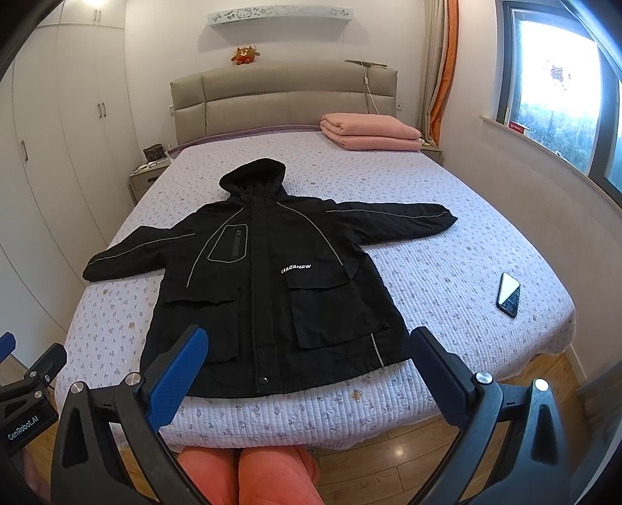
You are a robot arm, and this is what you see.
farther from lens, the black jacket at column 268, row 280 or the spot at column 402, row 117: spot at column 402, row 117
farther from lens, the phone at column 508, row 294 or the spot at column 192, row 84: spot at column 192, row 84
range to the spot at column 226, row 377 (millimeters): 401
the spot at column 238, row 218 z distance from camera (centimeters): 77
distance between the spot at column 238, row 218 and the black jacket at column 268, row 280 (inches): 13
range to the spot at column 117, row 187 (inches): 56
